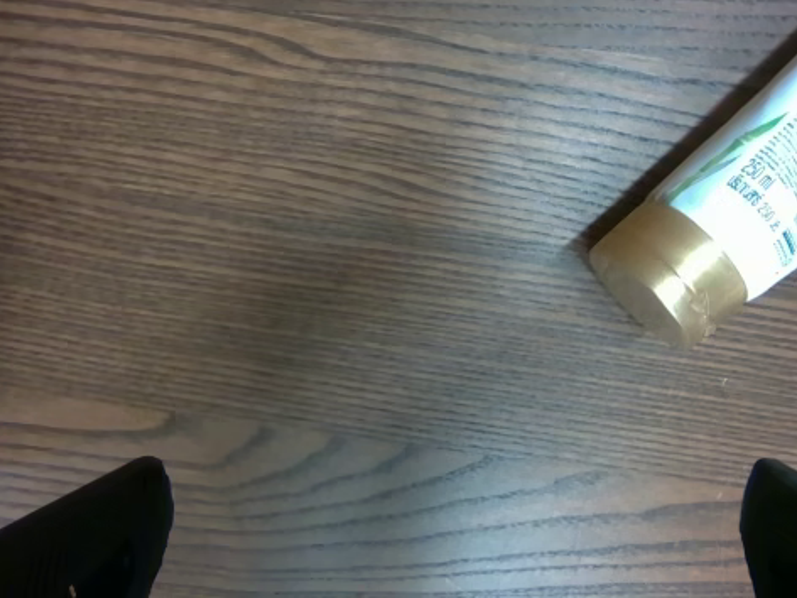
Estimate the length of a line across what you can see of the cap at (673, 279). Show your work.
Actual size ≈ 4.5 cm
Opposite edges: (622, 221), (715, 326)
Apparent size = √((715 - 622)² + (326 - 221)²) = 140 px
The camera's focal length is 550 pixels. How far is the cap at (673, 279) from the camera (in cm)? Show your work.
Depth = focal length × actual size / apparent size = 550 × 4.5 / 140 = 17.7 cm
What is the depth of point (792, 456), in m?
0.229
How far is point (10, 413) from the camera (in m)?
0.235
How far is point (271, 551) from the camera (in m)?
0.242
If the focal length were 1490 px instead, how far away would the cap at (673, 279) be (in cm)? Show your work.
Depth = focal length × actual size / apparent size = 1490 × 4.5 / 140 = 47.9 cm
